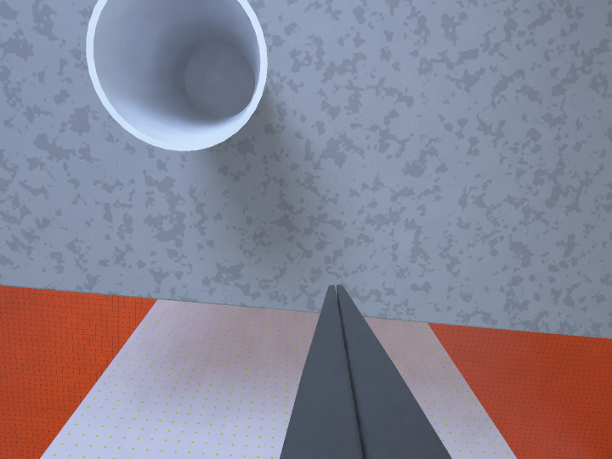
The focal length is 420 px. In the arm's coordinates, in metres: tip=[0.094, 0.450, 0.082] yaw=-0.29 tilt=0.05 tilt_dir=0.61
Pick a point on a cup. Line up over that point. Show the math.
Cup: pixel (178, 68)
Where the gripper would land: (314, 205)
Offset right in the image ≈ -0.088 m
Offset up in the image ≈ 0.097 m
Image right, in the arm's axes = (cos(yaw), sin(yaw)) = (cos(-0.29), sin(-0.29)) = (0.958, -0.286)
Image up, in the arm's axes = (-sin(yaw), cos(yaw)) = (0.286, 0.958)
Move = offset right × image right + offset up × image up = -0.088 × (0.958, -0.286) + 0.097 × (0.286, 0.958) = (-0.057, 0.118) m
New position = tip + move = (0.094, 0.450) + (-0.057, 0.118) = (0.037, 0.568) m
Distance to move = √((-0.057)² + 0.118²) = 0.131 m
Lined up before moving (within 0.02 m)? 0.131 ≥ 0.02, so no
